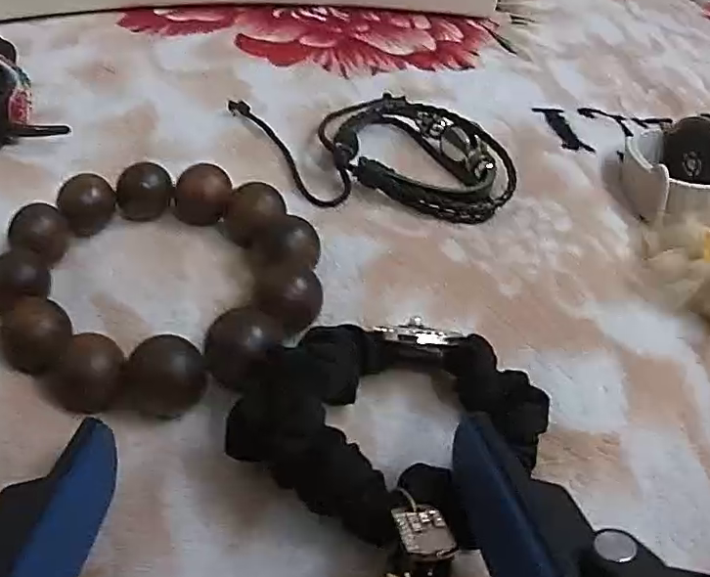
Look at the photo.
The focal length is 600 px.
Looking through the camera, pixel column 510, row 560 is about 8.5 cm away.
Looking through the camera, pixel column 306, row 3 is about 34.1 cm away.
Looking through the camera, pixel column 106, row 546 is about 10.6 cm away.
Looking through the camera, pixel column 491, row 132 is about 26.6 cm away.
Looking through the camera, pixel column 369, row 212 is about 20.1 cm away.
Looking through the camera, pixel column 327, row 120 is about 23.8 cm away.
